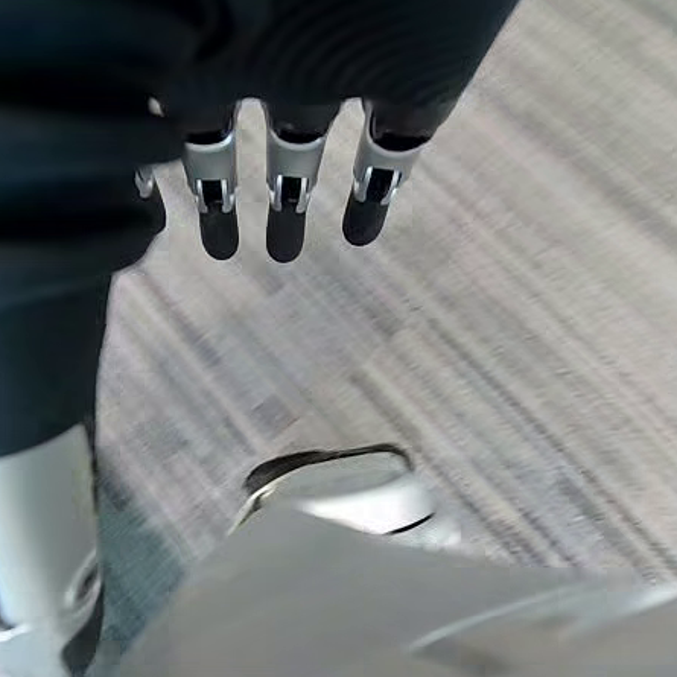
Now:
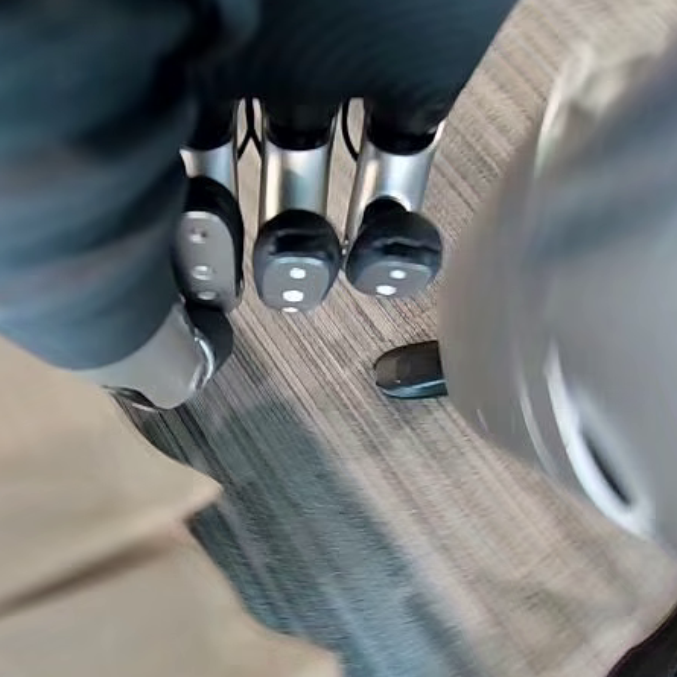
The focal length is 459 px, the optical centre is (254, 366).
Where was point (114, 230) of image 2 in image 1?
on the gripper
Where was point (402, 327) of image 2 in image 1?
[267, 440]
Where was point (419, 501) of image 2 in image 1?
hidden
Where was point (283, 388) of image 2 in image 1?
[148, 516]
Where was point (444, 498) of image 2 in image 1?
hidden
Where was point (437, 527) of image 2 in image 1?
hidden
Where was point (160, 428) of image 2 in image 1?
hidden
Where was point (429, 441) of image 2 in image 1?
hidden
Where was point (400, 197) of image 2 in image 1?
moved
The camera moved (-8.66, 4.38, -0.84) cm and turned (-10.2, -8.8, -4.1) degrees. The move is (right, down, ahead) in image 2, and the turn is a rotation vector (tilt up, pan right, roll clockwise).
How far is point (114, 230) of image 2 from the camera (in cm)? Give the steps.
In image 1: it moves with the camera, so can't triangulate
Depth ≈ 6.1 cm
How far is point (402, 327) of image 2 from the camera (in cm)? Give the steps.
In image 1: (267, 440)
Lens distortion: small
Corrected for the turn = (267, 440) rotated by (10.2, 8.8, 4.1) degrees = (335, 361)
Disparity in x = 335 − 402 = -67 px
Pixels from centre = 335 − 254 = 81 px
Depth = (focal length × move right − pixels from centre × move ahead) / disparity = (459 × (-8.66) − 81 × (-0.84)) / (-67) = (-3974.94 − (-68.04)) / (-67) = -3906.9 / (-67) = 58.3 cm
